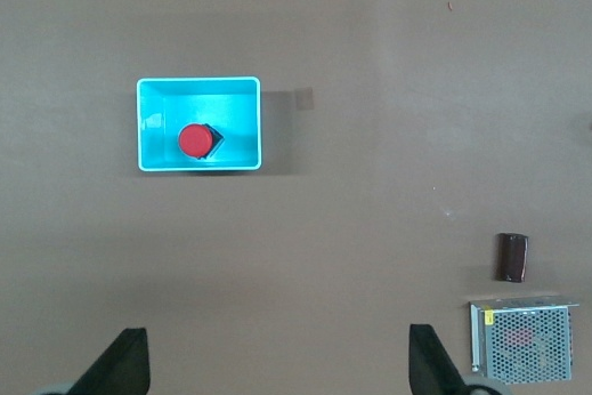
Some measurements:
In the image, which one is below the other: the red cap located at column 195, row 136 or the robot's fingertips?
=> In the image, the robot's fingertips are below the red cap located at column 195, row 136.
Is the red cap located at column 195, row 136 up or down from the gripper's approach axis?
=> Move the gripper up.
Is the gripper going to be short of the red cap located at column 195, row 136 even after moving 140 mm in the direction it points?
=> Yes.
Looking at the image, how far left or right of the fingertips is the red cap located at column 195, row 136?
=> It's 5 in left.
